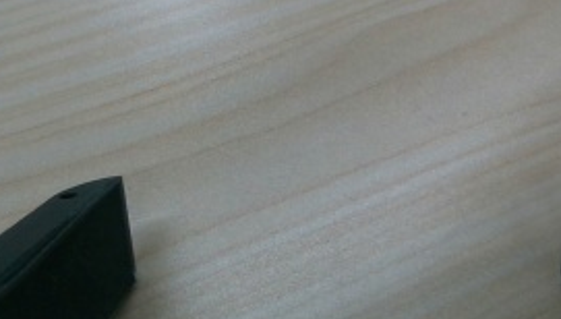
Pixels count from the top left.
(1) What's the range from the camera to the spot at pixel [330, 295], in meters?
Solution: 0.09
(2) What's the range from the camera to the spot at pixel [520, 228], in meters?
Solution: 0.10
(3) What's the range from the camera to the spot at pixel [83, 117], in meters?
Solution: 0.12
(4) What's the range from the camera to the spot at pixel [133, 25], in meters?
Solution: 0.13
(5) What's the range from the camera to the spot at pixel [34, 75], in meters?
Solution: 0.13
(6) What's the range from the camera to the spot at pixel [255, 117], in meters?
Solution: 0.12
